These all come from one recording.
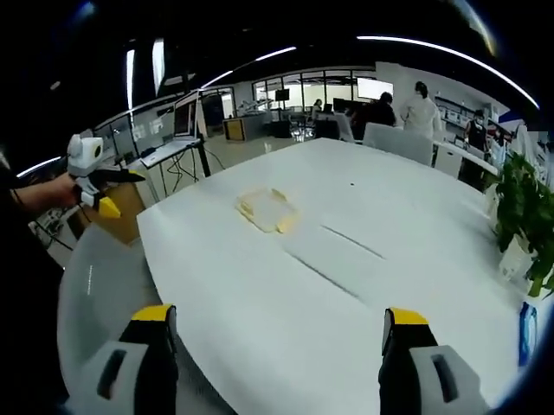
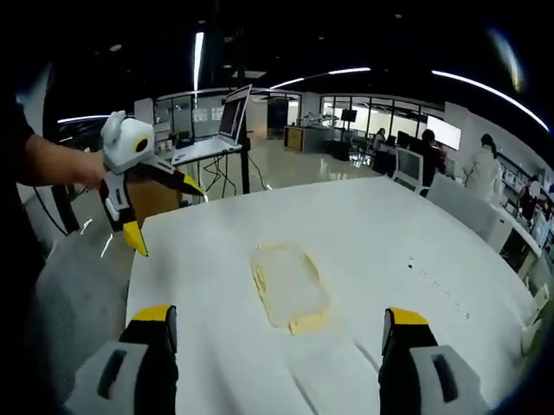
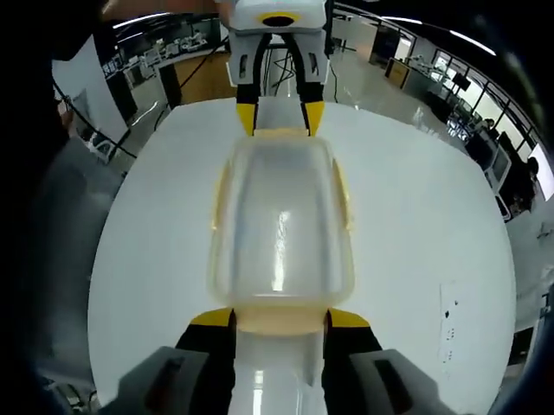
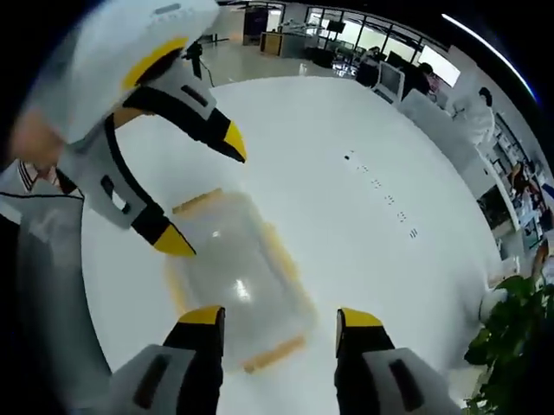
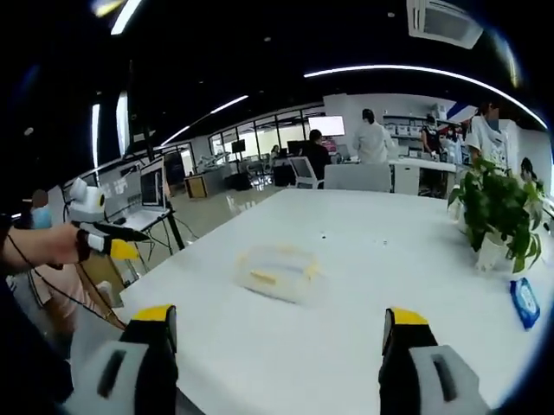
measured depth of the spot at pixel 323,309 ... 34 cm.
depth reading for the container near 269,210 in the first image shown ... 46 cm.
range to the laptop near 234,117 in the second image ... 62 cm.
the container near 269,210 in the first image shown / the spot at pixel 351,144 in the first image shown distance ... 87 cm.
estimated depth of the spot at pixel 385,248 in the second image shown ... 40 cm.
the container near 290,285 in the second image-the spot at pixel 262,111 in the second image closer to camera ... The container near 290,285 in the second image.
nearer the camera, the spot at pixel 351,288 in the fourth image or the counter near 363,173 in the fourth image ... The spot at pixel 351,288 in the fourth image.
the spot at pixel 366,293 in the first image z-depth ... 25 cm.
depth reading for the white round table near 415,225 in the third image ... 24 cm.
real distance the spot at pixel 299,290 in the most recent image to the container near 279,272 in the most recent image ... 9 cm.
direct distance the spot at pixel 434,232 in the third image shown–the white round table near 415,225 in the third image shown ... 5 cm.
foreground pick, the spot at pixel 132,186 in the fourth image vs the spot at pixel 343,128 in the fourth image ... The spot at pixel 132,186 in the fourth image.
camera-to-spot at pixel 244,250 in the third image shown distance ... 21 cm.
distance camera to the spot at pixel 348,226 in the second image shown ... 47 cm.
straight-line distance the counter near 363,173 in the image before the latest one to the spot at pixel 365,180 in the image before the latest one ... 2 cm.
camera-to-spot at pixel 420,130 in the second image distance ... 345 cm.
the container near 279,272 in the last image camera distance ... 48 cm.
